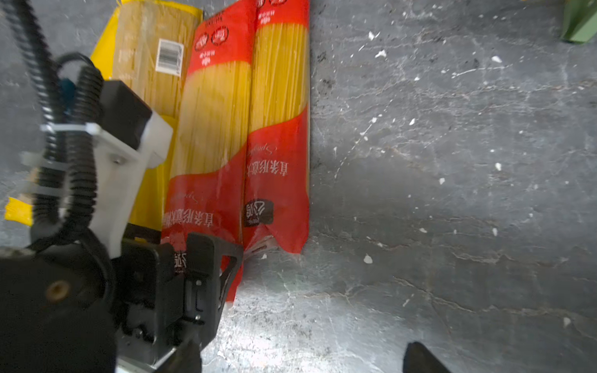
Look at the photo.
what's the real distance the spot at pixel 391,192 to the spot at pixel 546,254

About 0.133m, straight-line.

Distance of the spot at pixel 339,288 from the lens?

0.233m.

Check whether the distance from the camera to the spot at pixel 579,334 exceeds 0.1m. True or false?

True

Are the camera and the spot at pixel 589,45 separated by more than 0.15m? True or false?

True

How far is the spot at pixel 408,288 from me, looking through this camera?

The spot at pixel 408,288 sits about 0.223m away.

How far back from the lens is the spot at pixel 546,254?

Somewhere near 0.212m.

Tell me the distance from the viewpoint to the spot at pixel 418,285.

Depth: 0.223m.

